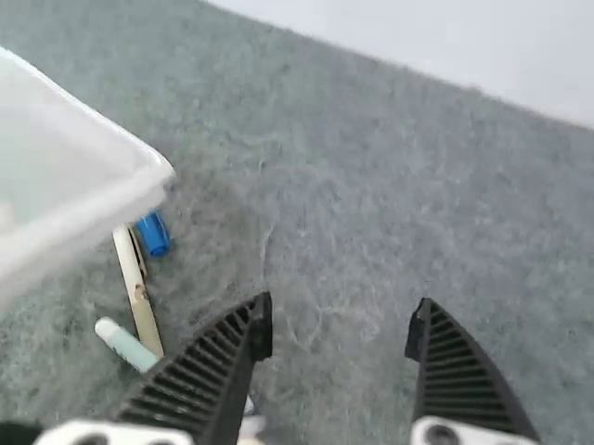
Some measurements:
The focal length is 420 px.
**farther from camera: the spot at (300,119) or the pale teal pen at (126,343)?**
the spot at (300,119)

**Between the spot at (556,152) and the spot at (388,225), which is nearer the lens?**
the spot at (388,225)

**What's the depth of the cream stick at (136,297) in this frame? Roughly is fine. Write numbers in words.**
eleven inches

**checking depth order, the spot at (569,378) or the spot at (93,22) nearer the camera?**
the spot at (569,378)

